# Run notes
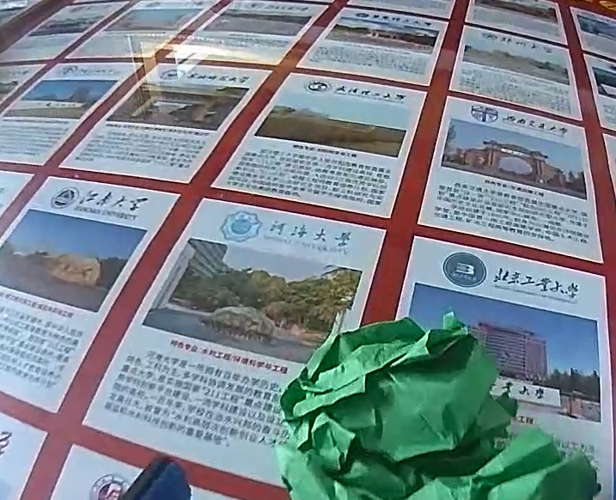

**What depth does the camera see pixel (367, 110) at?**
24.1 cm

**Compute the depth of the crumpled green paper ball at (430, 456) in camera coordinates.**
11.0 cm

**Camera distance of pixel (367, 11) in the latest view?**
33.0 cm

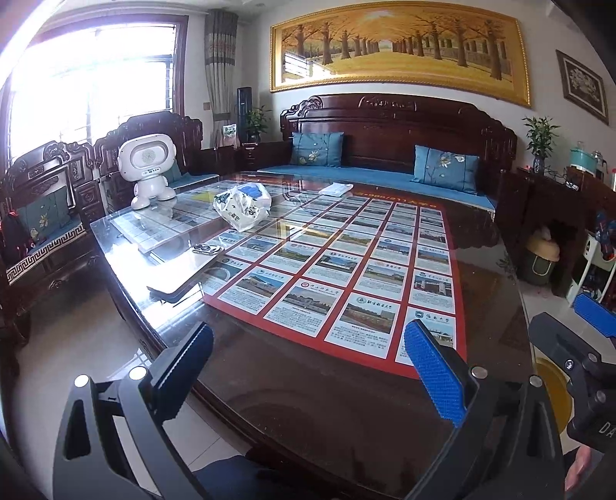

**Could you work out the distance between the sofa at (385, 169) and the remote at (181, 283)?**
183.1 cm

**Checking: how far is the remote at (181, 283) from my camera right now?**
32.8 cm

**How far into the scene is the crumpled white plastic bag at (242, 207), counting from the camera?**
53.2 cm

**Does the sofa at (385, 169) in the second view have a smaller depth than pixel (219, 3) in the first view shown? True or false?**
False

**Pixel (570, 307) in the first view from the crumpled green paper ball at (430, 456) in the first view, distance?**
8.4 cm

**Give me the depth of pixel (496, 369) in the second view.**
18.7 cm

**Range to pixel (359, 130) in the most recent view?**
176.7 cm

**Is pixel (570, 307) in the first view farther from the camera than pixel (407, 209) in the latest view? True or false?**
False

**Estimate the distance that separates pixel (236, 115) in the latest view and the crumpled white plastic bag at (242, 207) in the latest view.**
217.0 cm

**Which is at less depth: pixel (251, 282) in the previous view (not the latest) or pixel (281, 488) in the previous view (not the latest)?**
Pixel (281, 488) in the previous view (not the latest)

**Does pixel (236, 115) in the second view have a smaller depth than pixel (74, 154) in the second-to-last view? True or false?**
False

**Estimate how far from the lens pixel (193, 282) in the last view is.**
34.7 cm

